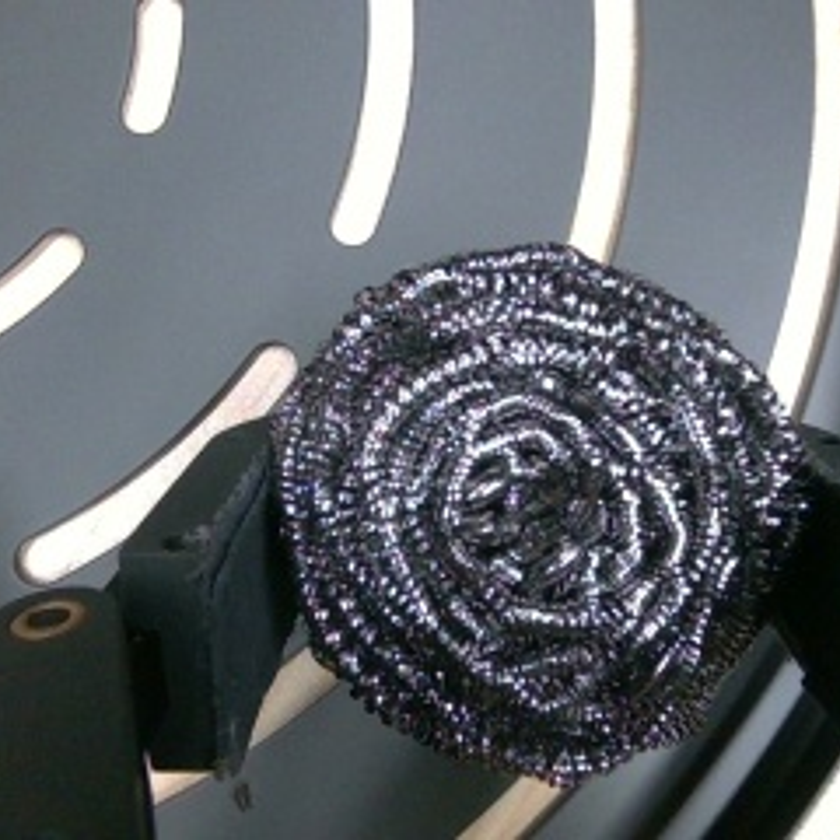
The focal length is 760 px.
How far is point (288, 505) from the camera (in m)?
0.080
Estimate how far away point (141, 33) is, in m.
0.133
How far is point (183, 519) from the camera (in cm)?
7.3
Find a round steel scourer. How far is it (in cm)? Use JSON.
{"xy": [540, 456], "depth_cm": 7.6}
